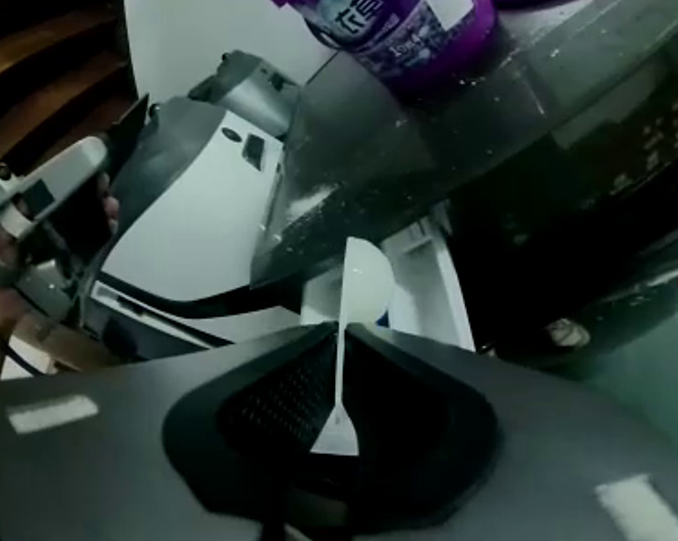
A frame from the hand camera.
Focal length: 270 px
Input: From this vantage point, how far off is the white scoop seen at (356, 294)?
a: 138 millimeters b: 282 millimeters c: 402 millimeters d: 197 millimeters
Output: a
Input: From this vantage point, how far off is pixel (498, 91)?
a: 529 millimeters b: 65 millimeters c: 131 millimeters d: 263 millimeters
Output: c
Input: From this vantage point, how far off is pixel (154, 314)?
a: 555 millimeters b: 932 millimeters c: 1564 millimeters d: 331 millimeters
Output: a
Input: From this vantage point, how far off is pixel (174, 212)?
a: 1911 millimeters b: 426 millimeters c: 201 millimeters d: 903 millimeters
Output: b
